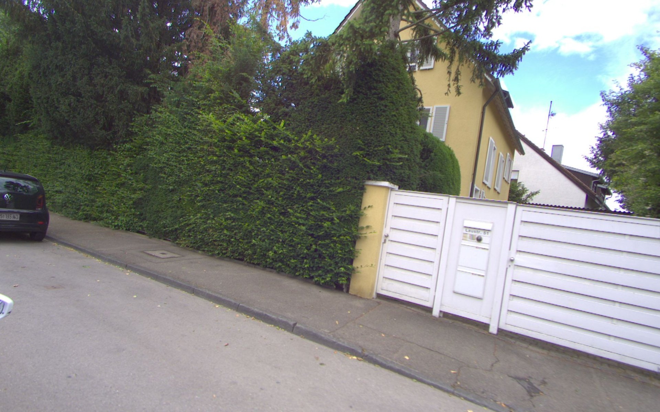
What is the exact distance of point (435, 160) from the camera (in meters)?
8.10

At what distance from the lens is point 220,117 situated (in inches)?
318

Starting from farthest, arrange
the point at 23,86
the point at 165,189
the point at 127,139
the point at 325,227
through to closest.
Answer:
1. the point at 23,86
2. the point at 127,139
3. the point at 165,189
4. the point at 325,227

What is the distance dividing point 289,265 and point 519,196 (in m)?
23.2

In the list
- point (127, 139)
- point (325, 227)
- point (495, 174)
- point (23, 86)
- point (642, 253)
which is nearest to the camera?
point (642, 253)

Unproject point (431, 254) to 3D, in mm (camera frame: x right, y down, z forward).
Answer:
(1668, 622, 5641)

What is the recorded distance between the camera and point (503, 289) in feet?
16.6

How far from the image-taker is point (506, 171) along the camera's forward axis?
18.5 m

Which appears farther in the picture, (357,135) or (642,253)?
(357,135)

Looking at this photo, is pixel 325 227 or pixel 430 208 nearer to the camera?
pixel 430 208

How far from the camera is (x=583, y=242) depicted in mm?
4629

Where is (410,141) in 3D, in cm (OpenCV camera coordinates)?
(153, -137, 657)

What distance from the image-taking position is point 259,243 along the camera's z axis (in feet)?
23.2

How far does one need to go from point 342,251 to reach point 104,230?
25.7 feet

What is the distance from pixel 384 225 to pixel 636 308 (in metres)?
3.53

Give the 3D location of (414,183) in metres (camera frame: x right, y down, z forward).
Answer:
(1.71, -0.63, 7.03)

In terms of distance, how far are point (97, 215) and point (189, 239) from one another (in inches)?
181

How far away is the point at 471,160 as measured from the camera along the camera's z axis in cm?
1221

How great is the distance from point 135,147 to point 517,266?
10.1 m

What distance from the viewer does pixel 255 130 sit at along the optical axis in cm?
714

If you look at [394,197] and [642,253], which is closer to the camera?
[642,253]

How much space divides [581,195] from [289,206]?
2570 cm

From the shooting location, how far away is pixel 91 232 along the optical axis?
9289 millimetres
